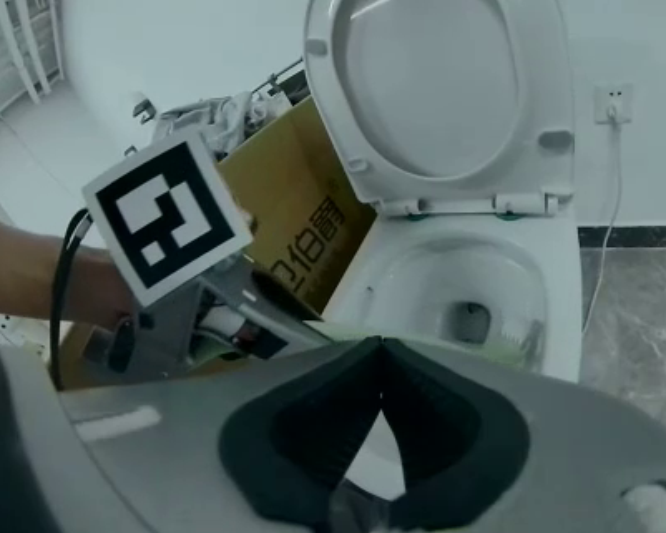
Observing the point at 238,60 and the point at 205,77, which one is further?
the point at 205,77

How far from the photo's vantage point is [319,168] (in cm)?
49.8

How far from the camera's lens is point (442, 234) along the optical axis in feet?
1.256

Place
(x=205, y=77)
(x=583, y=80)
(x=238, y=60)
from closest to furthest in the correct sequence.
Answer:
(x=583, y=80), (x=238, y=60), (x=205, y=77)

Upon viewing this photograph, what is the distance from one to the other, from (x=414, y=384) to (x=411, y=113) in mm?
329

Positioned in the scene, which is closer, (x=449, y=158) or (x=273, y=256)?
(x=449, y=158)

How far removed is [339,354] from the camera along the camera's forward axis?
0.096m

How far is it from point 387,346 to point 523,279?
0.337m

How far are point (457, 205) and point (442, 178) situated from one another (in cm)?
6.5

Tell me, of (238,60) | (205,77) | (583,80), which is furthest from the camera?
(205,77)

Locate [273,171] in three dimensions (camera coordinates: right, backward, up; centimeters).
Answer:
(-11.1, -43.1, 16.5)

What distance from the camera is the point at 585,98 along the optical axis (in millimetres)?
256

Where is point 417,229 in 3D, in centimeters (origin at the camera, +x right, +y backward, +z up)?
(14.5, -41.2, 6.1)

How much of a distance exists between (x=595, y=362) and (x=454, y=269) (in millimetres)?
452

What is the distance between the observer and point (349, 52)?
0.265 metres

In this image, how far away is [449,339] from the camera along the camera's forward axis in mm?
478

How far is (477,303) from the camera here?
0.445 m

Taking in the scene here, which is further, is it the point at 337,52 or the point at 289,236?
the point at 289,236

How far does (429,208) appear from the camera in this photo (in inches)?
15.44

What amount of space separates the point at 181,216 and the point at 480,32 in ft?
1.041

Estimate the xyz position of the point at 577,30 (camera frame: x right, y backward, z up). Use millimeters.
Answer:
(400, -179, 386)

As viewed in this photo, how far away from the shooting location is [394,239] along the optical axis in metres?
0.430

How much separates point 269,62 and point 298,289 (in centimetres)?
62.6
